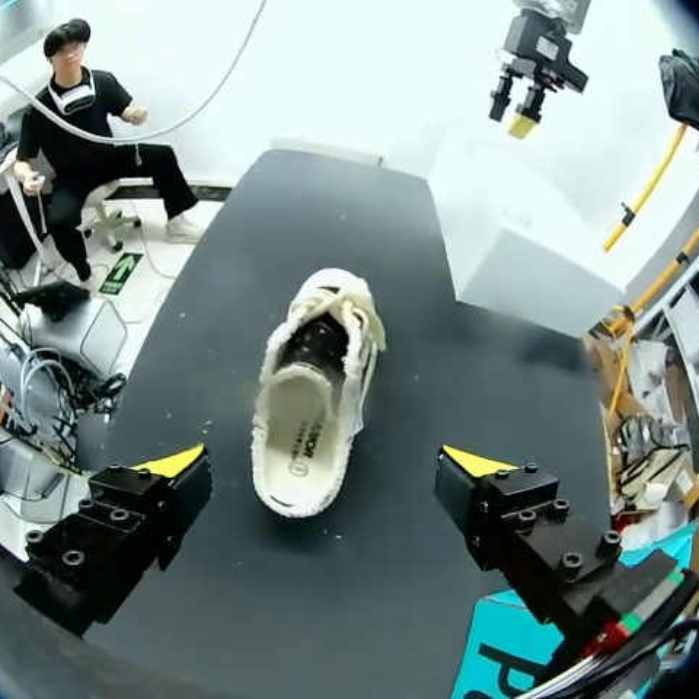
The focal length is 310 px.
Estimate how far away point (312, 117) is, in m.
1.194
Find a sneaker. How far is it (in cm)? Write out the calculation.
Location: (319, 360)
Opposite edges: (260, 378), (361, 407)
Size in the image = sqrt((361 - 260)**2 + (407 - 378)**2) = 105 px
Actual size ~ 7.9 cm
Distance = focal length * actual size / size in the image = 310 * 7.9 / 105 = 23.3 cm
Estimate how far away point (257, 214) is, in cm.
45.6
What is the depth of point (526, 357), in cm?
38.4
